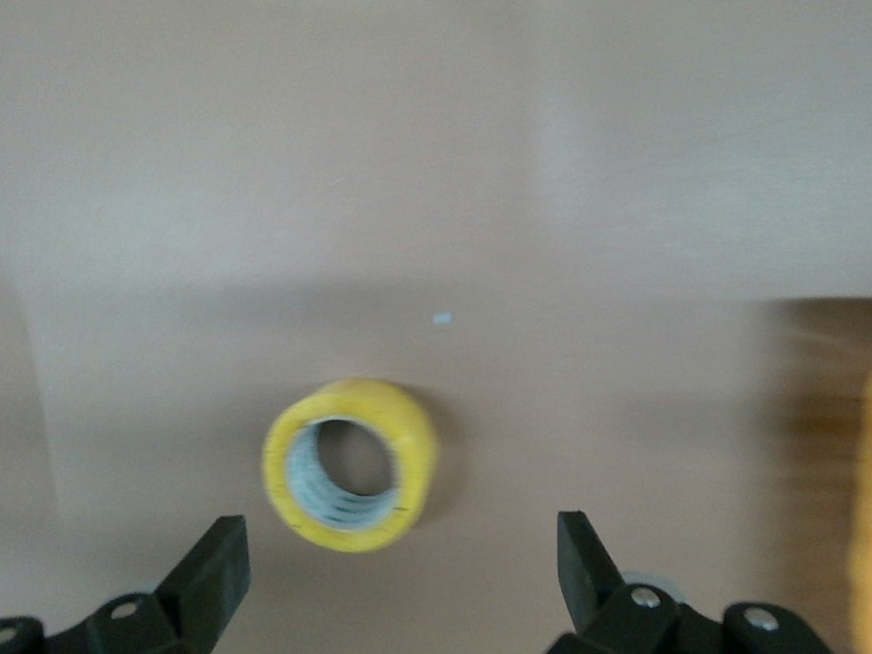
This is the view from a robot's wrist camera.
The width of the tape at 337,518 is 11.0cm.
The tape at 337,518 is at a depth of 36.1cm.
